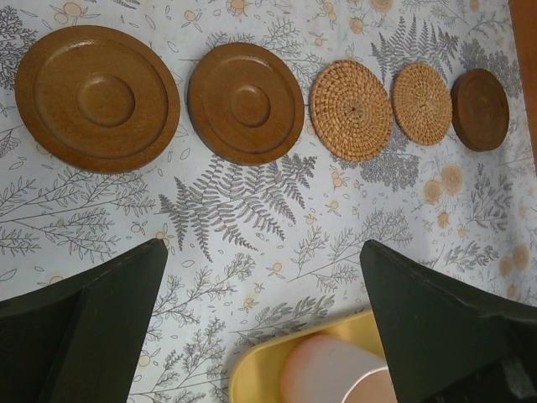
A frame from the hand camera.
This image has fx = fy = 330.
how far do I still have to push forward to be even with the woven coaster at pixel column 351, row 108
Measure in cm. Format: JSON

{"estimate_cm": 21.5}

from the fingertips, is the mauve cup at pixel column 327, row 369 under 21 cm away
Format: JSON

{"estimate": true}

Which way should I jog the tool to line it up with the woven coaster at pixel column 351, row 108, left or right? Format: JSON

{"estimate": "right"}

